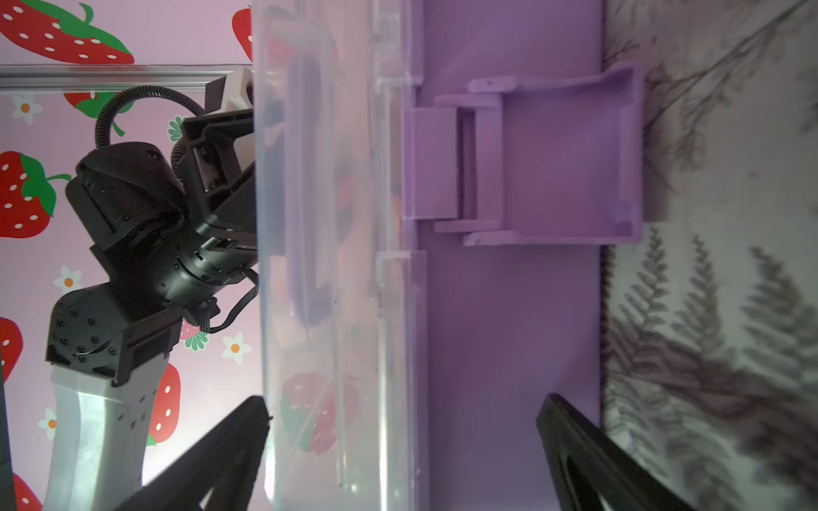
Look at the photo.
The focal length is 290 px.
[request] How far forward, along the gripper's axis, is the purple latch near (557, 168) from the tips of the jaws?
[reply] 3 centimetres.
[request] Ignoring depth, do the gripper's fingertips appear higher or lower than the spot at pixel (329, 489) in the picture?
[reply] The gripper's fingertips are higher in the picture.
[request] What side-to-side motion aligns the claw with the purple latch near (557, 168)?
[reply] Just about 5 centimetres to the right.
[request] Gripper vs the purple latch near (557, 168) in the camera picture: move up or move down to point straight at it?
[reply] Up, in the camera frame.
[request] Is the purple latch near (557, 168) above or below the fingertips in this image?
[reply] In the image, the purple latch near (557, 168) is above the fingertips.
